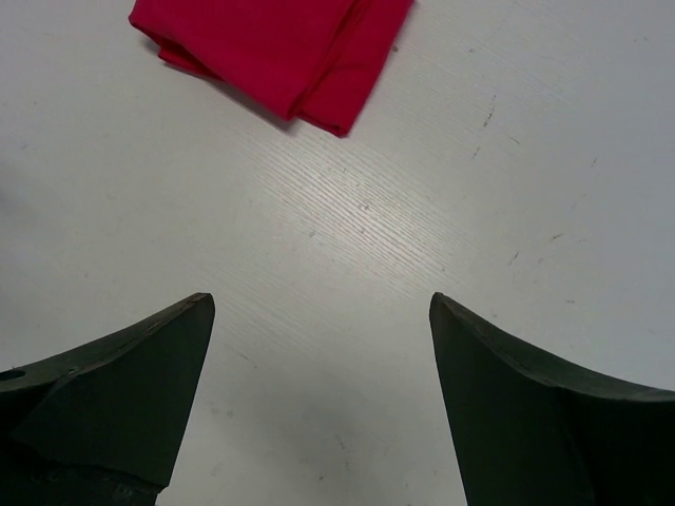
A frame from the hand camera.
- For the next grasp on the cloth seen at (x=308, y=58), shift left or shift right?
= left
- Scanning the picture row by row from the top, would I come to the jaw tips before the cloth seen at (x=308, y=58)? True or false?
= False.
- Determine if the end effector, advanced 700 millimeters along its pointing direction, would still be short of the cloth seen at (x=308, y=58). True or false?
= False.
